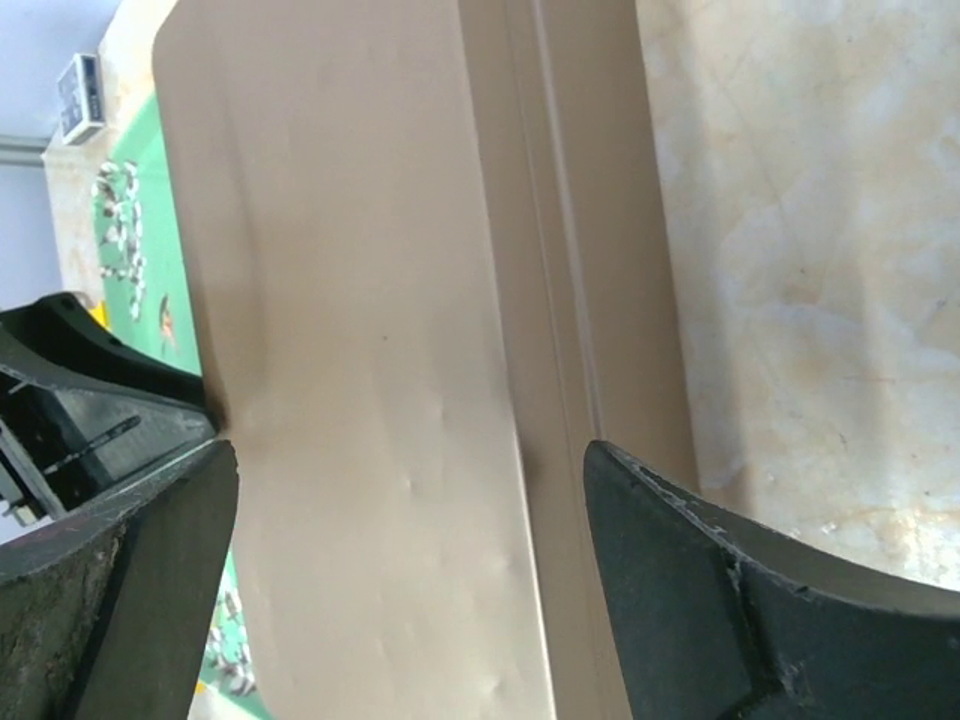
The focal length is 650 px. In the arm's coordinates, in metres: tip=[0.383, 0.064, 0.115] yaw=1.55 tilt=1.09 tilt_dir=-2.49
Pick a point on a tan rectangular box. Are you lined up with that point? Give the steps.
Tan rectangular box: pixel (411, 161)
Spot straight below the gripper: (487, 438)
Error right in the picture: about -0.024 m
Error up in the picture: about 0.072 m
Picture right, in the arm's axes = (cos(yaw), sin(yaw)) = (cos(1.55), sin(1.55)) = (0.021, 1.000)
Picture up, in the arm's axes = (-sin(yaw), cos(yaw)) = (-1.000, 0.021)
Move = error right * picture right + error up * picture up = -0.024 * (0.021, 1.000) + 0.072 * (-1.000, 0.021) = (-0.073, -0.022) m
New position = tip + move = (0.383, 0.064) + (-0.073, -0.022) = (0.310, 0.042) m
Distance to move = sqrt((-0.073)^2 + (-0.022)^2) = 0.076 m
Lined up (within 0.02 m)? 0.076 >= 0.02, so no
